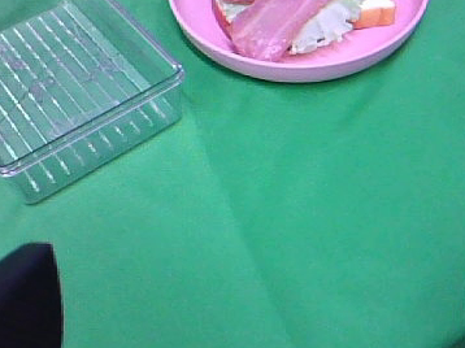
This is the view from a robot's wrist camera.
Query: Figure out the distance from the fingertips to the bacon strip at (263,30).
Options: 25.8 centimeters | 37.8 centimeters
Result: 37.8 centimeters
